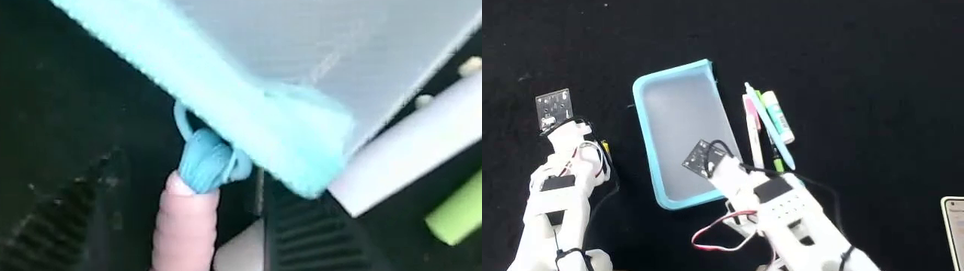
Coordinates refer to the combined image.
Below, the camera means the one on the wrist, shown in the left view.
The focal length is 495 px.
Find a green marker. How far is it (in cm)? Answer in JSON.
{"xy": [478, 199], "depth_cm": 12.7}
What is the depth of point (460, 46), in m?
0.121
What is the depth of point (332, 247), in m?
0.095
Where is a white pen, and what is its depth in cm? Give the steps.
Location: (440, 140)
Endpoints: (424, 106), (457, 154)
Size in pixels = √((457 − 424)² + (154 − 106)²) = 58 px
Physical size ≈ 1.3 cm
Depth = focal length × physical size / size in pixels = 495 × 1.3 / 58 = 11.1 cm
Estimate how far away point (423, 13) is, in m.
0.117
